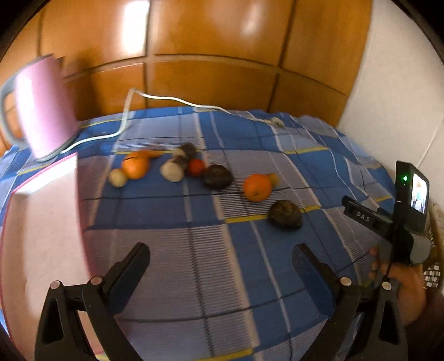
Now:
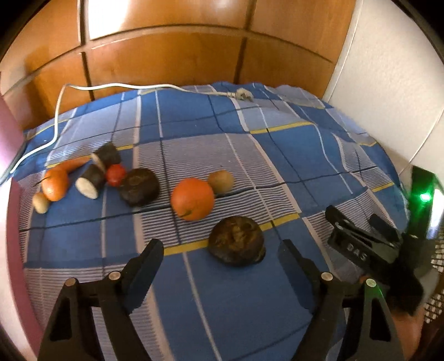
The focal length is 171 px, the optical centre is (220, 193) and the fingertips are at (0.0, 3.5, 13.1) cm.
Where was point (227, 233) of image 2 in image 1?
[281, 207]
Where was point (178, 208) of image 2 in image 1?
[249, 191]
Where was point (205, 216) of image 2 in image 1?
[262, 201]
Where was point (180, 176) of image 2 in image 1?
[240, 175]
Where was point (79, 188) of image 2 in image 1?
[162, 172]
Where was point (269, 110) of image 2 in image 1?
[297, 137]
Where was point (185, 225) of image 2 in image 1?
[250, 204]
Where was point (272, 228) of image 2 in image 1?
[304, 213]
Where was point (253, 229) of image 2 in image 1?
[296, 206]
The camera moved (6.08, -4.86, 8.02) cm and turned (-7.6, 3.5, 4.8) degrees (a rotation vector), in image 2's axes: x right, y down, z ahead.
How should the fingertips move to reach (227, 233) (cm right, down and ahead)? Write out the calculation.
In image 1: (281, 207)
Lens distortion: small
Without the rotation = (281, 207) rotated by (7.6, -3.5, -4.8) degrees = (269, 180)
Disparity in y = 180 - 233 = -53 px
Pixels from centre = 180 - 193 = -13 px
Depth = (focal length · move down - pixels from centre · move ahead) / disparity = (171 · (-4.86) - (-13) · 8.02) / (-53) = (-831.06 - (-104.26)) / (-53) = -726.8 / (-53) = 13.7 cm
Right of the camera = (x - centre x) · depth / focal length = (227 - 220) · 13.7 / 171 = 0.6 cm
Down from the camera = (y - centre y) · depth / focal length = (233 - 193) · 13.7 / 171 = 3.2 cm
Offset = (right, down, depth) - fingertips = (0.6, 3.2, 13.7) - (0.0, 3.5, 13.1) = (0.6, -0.3, 0.6) cm
Would closing now pinch that exact spot? maybe
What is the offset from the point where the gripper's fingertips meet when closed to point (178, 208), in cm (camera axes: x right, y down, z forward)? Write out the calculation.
In image 1: (249, 191)
Lens distortion: small
Without the rotation = (249, 191) rotated by (7.6, -3.5, -4.8) degrees = (237, 166)
Disparity in x = 237 - 178 = 59 px
Pixels from centre = 237 - 220 = 17 px
Depth = (focal length · move right - pixels from centre · move ahead) / disparity = (171 · 6.08 - 17 · 8.02) / 59 = (1039.68 - 136.34) / 59 = 903.34 / 59 = 15.3 cm
Right of the camera ≈ -3.9 cm
Down from the camera ≈ 1.4 cm
Offset = (right, down, depth) - fingertips = (-3.9, 1.4, 15.3) - (0.0, 3.5, 13.1) = (-3.9, -2.1, 2.2) cm
Would closing now pinch that exact spot? no
